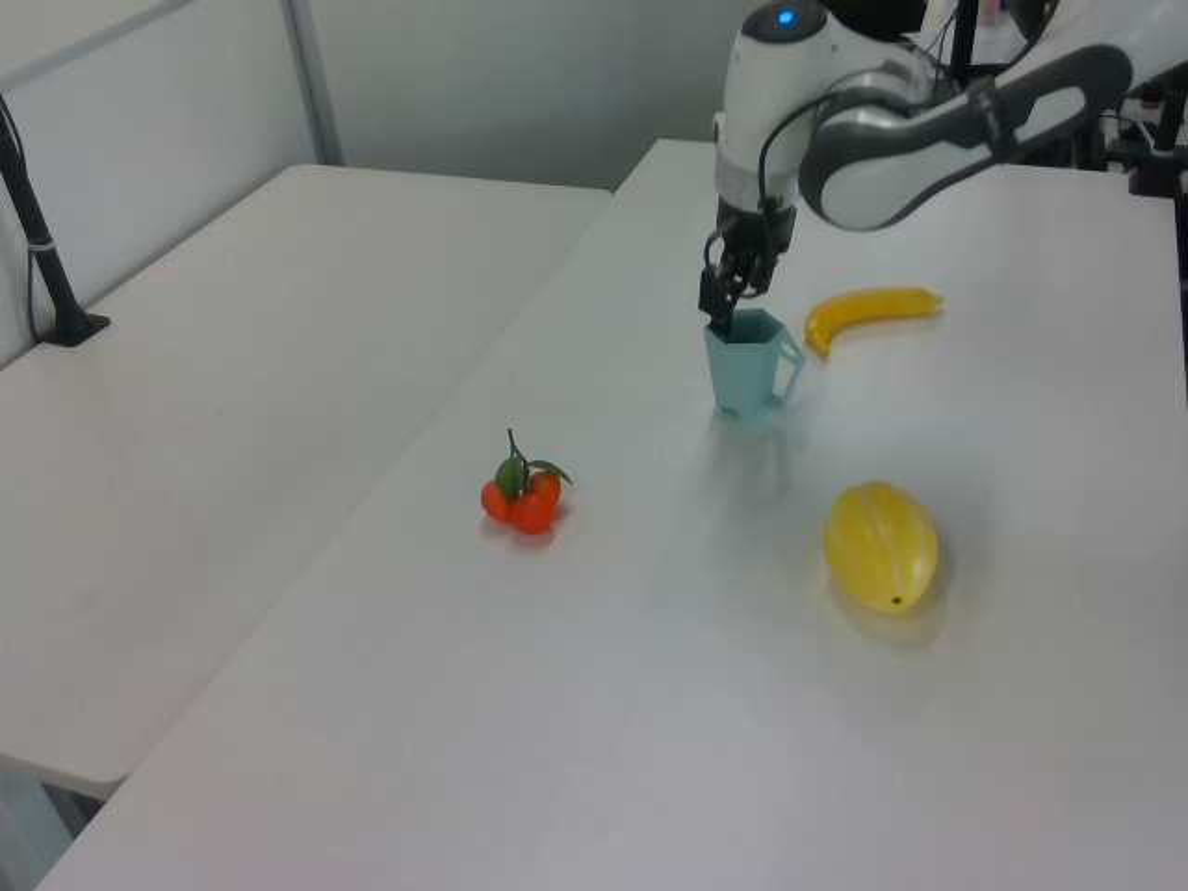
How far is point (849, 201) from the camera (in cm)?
91.8
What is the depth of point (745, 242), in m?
1.101
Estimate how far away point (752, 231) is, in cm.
108.8
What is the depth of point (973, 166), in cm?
89.1
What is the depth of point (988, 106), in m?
0.855
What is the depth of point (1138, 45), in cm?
82.5
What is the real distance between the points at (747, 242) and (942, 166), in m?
0.245
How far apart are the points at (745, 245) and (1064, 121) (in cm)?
32.8
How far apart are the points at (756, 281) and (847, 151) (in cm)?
34.0
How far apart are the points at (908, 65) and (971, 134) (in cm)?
12.6
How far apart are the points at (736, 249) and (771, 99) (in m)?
0.183
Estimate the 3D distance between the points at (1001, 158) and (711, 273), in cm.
31.2
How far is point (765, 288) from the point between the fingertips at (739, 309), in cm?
3.8
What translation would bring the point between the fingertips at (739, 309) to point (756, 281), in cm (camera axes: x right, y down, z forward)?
1.9, -3.2, 0.9
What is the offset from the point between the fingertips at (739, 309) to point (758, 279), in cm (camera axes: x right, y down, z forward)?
2.1, -3.3, 0.6
